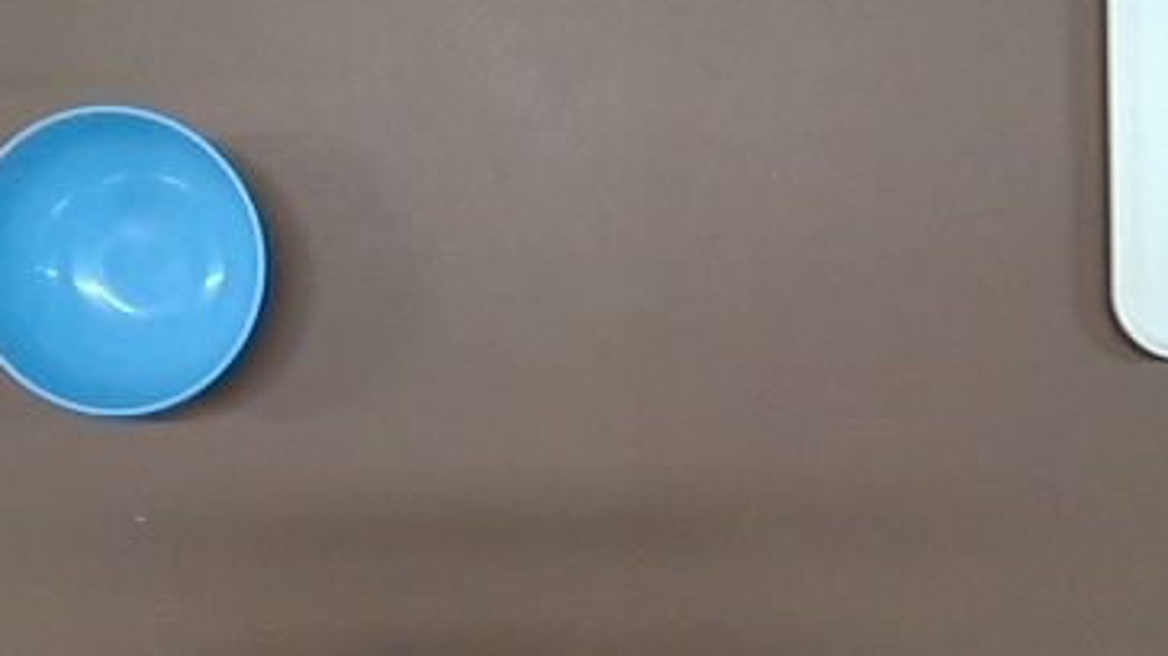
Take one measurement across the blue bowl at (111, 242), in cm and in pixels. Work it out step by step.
Physical size ≈ 13.6 cm
Opposite edges: (112, 107), (112, 413)
Apparent size = 413 − 107 = 306 px
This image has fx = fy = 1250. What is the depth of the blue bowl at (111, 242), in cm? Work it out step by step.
Distance from the camera = focal length × physical size ÷ apparent size = 1250 × 13.6 ÷ 306 = 55.6 cm
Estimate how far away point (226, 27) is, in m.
0.583
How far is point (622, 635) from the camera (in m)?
0.607
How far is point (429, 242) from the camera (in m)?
0.591
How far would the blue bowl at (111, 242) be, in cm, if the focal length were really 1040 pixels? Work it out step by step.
Distance from the camera = focal length × physical size ÷ apparent size = 1040 × 13.6 ÷ 306 = 46.2 cm
